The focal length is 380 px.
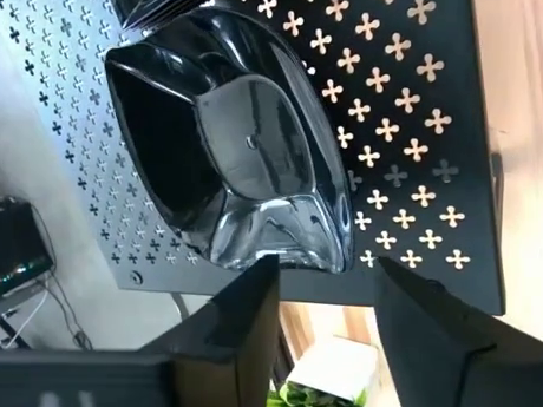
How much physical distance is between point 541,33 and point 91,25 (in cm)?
22.1

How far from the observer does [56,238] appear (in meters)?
2.253

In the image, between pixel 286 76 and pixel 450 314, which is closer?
pixel 450 314

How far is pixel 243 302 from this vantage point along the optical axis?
7.5cm

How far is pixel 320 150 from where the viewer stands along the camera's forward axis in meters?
0.123

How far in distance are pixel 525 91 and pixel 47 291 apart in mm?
2940

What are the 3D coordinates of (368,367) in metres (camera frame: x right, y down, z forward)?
(0.079, 0.133, 0.303)

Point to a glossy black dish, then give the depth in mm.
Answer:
(231, 148), 140 mm

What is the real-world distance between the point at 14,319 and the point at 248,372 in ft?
11.365

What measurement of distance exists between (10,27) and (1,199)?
2.533 meters

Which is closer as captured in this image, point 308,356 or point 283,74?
point 283,74

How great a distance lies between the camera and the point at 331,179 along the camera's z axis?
12.5 cm

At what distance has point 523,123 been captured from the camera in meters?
0.212

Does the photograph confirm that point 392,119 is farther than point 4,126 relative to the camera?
No

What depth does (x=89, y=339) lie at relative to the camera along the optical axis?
2552mm

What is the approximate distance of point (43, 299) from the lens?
2654 mm

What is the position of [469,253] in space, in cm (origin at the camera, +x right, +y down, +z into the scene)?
(6.4, 1.6, 12.0)

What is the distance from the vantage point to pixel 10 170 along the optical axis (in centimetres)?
219.3
